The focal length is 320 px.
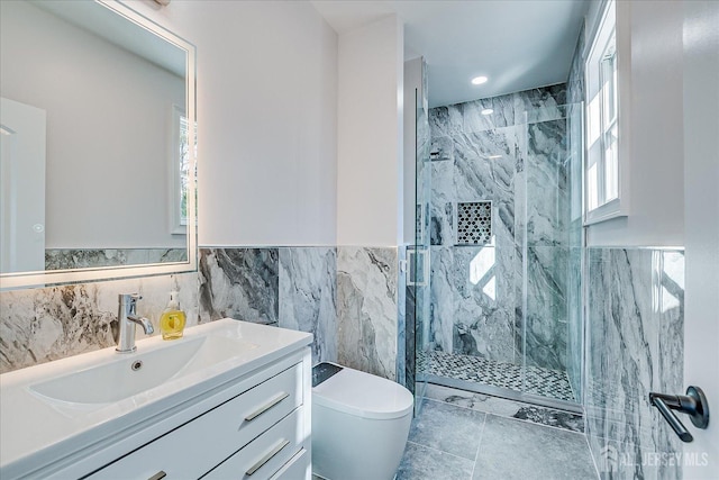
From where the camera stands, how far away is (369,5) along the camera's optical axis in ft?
6.28

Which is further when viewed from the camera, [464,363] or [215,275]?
[464,363]

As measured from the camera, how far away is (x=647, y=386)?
933mm

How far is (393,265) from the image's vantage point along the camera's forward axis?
6.42 feet

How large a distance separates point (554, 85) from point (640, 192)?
7.92 feet

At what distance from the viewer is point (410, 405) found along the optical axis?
142 cm

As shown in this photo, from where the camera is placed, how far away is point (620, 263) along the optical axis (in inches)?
47.7

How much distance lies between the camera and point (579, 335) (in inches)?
85.0

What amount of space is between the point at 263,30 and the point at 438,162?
2168mm

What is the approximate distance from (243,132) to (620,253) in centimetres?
164

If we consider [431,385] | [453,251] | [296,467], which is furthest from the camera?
[453,251]

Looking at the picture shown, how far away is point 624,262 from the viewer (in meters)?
1.17

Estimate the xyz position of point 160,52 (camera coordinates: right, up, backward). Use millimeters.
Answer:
(-713, 671, -1146)

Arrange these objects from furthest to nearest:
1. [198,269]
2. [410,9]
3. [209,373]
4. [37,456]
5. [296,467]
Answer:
[410,9] → [198,269] → [296,467] → [209,373] → [37,456]

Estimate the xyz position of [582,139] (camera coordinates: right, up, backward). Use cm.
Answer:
(147, 66, -211)

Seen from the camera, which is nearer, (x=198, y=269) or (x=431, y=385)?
(x=198, y=269)

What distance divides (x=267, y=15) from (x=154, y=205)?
1147 millimetres

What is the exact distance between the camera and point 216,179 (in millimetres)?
1345

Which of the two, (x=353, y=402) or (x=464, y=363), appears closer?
(x=353, y=402)

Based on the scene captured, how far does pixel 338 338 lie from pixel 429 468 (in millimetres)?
859

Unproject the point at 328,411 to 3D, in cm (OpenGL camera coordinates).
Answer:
(-13, -75, -140)

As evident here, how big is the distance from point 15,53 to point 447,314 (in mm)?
3265

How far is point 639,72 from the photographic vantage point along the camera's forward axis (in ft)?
3.38
